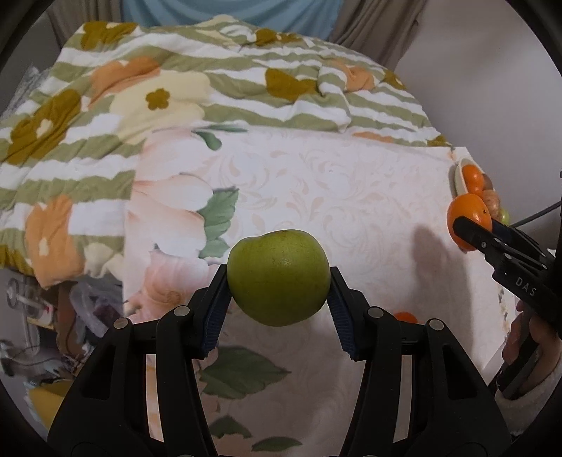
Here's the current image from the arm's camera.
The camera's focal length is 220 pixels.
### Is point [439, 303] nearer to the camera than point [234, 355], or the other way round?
Point [234, 355]

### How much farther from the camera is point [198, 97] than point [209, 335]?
Approximately 404 millimeters

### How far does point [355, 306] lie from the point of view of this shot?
Approximately 81 millimeters

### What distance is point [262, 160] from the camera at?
Approximately 219 millimeters

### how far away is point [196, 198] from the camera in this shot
Approximately 186 millimeters

